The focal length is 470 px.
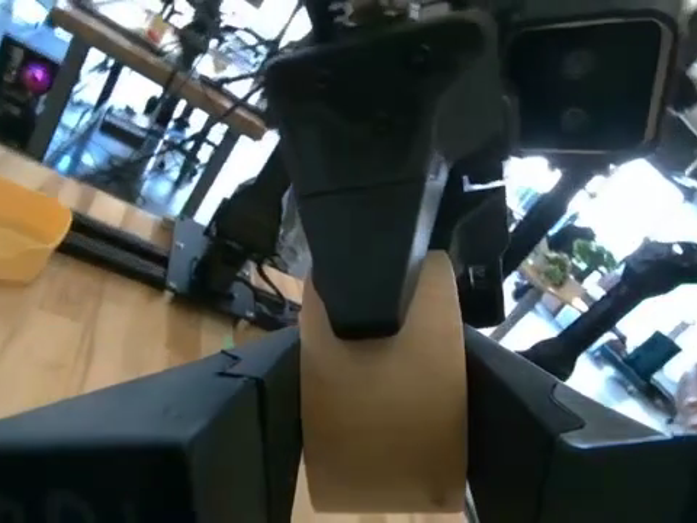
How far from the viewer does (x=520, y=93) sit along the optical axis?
0.527 feet

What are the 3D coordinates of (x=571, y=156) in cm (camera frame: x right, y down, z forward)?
(8.0, -3.8, 17.3)

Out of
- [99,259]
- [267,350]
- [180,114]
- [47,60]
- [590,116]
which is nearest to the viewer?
[267,350]

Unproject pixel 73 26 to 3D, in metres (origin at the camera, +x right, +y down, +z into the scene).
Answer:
(-0.870, -0.741, 1.444)

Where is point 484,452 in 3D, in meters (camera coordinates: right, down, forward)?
(0.025, 0.035, 0.086)

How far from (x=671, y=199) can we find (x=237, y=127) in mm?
4193

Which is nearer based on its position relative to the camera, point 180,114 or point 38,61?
point 38,61

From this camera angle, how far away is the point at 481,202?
14.4cm

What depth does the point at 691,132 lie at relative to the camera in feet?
14.306

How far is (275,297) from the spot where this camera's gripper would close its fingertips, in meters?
0.604

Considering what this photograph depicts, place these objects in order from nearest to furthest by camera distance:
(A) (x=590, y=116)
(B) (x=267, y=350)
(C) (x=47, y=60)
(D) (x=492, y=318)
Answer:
1. (B) (x=267, y=350)
2. (A) (x=590, y=116)
3. (D) (x=492, y=318)
4. (C) (x=47, y=60)

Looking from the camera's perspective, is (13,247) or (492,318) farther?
(13,247)

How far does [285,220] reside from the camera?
0.595m

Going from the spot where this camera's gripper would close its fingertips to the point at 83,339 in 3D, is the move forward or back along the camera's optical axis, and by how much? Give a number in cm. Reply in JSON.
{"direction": "forward", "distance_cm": 34.6}

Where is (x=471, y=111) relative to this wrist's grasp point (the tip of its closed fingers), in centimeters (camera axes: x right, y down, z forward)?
(2.4, -5.7, 0.7)

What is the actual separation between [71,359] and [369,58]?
0.438 m

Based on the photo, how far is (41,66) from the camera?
200.1cm

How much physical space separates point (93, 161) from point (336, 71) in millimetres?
2550

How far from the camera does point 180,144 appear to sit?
2.768 meters

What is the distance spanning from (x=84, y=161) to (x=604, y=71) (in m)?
2.546

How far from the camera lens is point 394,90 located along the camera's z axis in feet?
0.351

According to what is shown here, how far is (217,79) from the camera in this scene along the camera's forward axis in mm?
1749

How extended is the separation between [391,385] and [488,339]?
0.025m

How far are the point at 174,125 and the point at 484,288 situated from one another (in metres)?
3.051

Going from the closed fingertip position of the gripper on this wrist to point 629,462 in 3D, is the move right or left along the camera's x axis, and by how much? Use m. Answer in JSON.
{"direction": "right", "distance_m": 0.025}

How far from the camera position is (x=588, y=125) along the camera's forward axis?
15.9 centimetres

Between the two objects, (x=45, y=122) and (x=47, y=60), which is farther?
(x=47, y=60)
